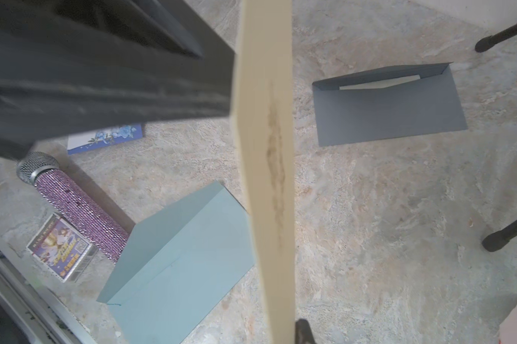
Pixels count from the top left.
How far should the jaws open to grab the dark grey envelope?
about 10.8 centimeters
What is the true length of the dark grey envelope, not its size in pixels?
about 22.6 centimeters
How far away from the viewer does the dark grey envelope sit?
about 40.4 centimeters
